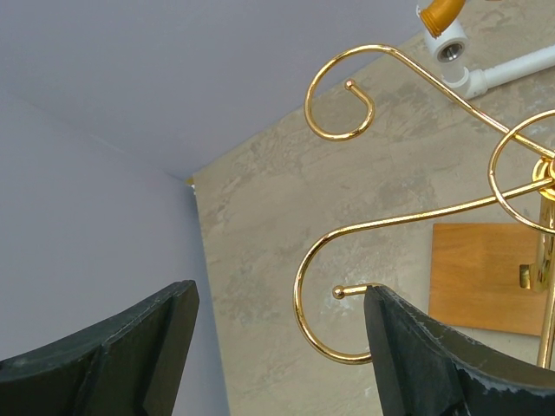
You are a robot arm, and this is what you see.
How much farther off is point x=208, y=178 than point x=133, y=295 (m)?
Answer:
About 0.191 m.
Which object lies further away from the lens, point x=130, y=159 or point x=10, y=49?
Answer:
Point x=130, y=159.
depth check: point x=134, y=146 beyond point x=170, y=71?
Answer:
Yep.
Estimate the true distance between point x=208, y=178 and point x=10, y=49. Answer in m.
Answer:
About 0.351 m.
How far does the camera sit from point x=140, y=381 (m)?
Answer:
About 0.083 m.
